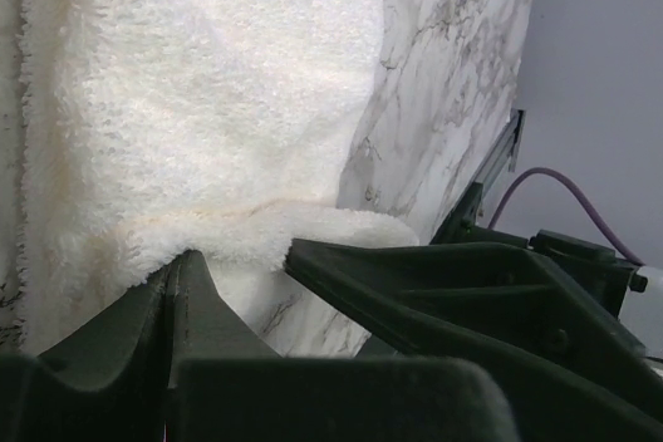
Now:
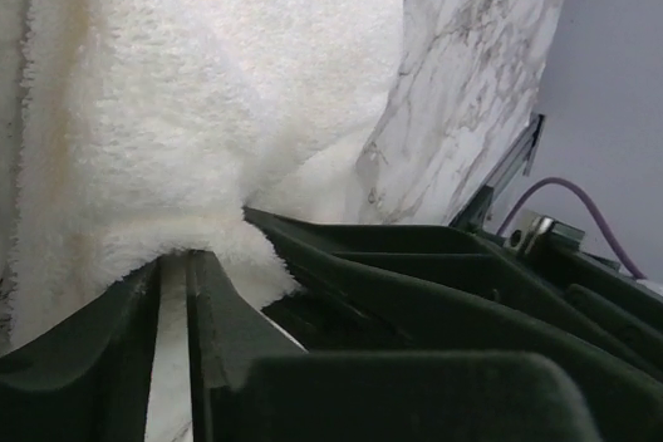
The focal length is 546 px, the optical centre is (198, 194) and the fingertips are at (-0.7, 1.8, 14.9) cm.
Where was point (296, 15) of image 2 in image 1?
out of view
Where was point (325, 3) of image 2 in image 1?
out of view
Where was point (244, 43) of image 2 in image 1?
[243, 23]
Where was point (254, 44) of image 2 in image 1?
[253, 24]
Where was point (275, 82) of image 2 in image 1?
[278, 61]
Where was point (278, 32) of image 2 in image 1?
[278, 10]
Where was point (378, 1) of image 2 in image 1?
out of view
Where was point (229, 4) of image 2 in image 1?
out of view
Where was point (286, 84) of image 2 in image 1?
[290, 64]
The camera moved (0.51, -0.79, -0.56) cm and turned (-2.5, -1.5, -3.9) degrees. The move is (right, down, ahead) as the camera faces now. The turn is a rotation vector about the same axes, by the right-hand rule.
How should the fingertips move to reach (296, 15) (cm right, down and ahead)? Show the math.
Match in image 1: out of view, so can't triangulate
Depth ≈ 15.2 cm
Right of the camera = (x - centre x) * depth / focal length = (296 - 198) * 15.2 / 546 = 2.7 cm
Down from the camera = (y - centre y) * depth / focal length = (15 - 194) * 15.2 / 546 = -5.0 cm
From the fingertips = (right, down, depth) - fingertips = (2.7, -5.0, 15.2) - (-0.7, 1.8, 14.9) = (3.4, -6.8, 0.3) cm
If I closed now, would that point be between the fingertips? no
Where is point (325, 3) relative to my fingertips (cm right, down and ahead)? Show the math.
Match in image 1: out of view, so can't triangulate
Depth ≈ 16.1 cm
Right of the camera = (x - centre x) * depth / focal length = (325 - 198) * 16.1 / 546 = 3.7 cm
Down from the camera = (y - centre y) * depth / focal length = (3 - 194) * 16.1 / 546 = -5.6 cm
From the fingertips = (right, down, depth) - fingertips = (3.7, -5.6, 16.1) - (-0.7, 1.8, 14.9) = (4.4, -7.4, 1.2) cm
If I closed now, would that point be between the fingertips? no
